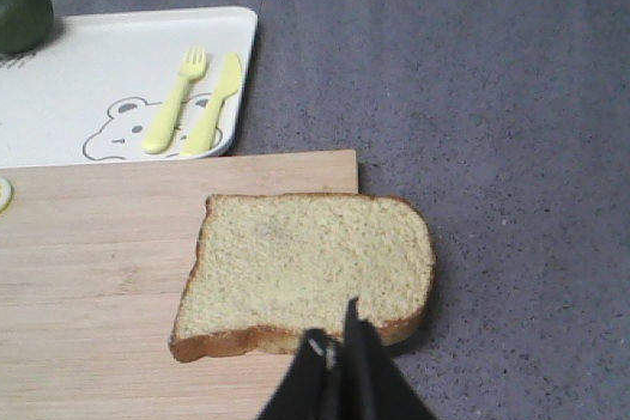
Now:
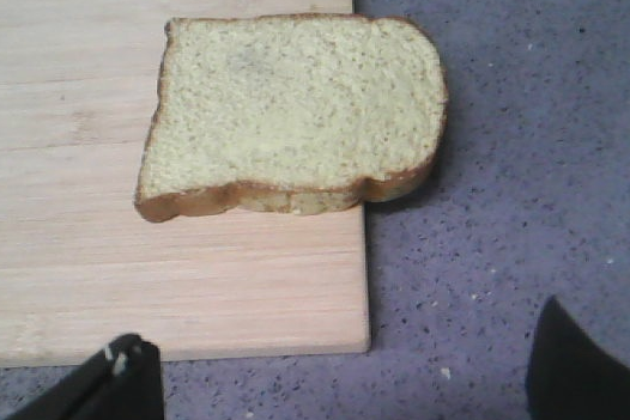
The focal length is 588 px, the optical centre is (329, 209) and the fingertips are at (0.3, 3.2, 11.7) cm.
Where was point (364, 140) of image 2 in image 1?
[365, 293]
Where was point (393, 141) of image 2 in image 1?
[389, 295]
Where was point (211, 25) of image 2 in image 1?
[243, 200]
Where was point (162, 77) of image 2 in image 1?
[200, 240]
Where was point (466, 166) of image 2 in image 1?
[453, 320]
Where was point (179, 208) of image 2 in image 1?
[206, 349]
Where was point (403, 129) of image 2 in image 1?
[398, 285]
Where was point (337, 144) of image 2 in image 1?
[342, 296]
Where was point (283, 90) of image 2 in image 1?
[299, 252]
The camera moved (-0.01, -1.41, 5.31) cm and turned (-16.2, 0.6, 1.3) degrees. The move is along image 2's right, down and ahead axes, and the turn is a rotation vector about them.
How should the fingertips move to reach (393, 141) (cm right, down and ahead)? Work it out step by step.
In image 1: (389, 295)
Lens distortion: small
With the camera's turn undone = (389, 295) rotated by (16.2, -0.6, -1.3) degrees = (383, 126)
Parallax in y = 126 − 141 = -15 px
Pixels from centre = 126 − 209 = -83 px
Depth = (focal length × move down − pixels from centre × move ahead) ÷ parallax = (588 × (-1.41) − (-83) × 5.31) ÷ (-15) = (-829.08 − (-440.73)) ÷ (-15) = -388.35 ÷ (-15) = 25.9 cm
Right of the camera = (x − centre x) × depth ÷ focal length = (393 − 329) × 25.9 ÷ 588 = 2.8 cm
Down from the camera = (y − centre y) × depth ÷ focal length = (141 − 209) × 25.9 ÷ 588 = -3.0 cm
From the fingertips = (right, down, depth) − fingertips = (2.8, -3.0, 25.9) − (0.3, 3.2, 11.7) = (2.5, -6.2, 14.2) cm
Would the fingertips close on that exact spot? no
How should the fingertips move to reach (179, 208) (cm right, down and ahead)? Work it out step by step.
In image 1: (206, 349)
Lens distortion: small
With the camera's turn undone = (206, 349) rotated by (16.2, -0.6, -1.3) degrees = (204, 183)
Parallax in x = 204 − 179 = 25 px
Pixels from centre = 204 − 329 = -125 px
Depth = (focal length × move right − pixels from centre × move ahead) ÷ parallax = (588 × (-0.01) − (-125) × 5.31) ÷ 25 = (-5.88 − (-663.75)) ÷ 25 = 657.87 ÷ 25 = 26.3 cm
Right of the camera = (x − centre x) × depth ÷ focal length = (179 − 329) × 26.3 ÷ 588 = -6.7 cm
Down from the camera = (y − centre y) × depth ÷ focal length = (208 − 209) × 26.3 ÷ 588 = 0.0 cm
From the fingertips = (right, down, depth) − fingertips = (-6.7, 0.0, 26.3) − (0.3, 3.2, 11.7) = (-7.0, -3.2, 14.6) cm
Would the fingertips close on that exact spot? no
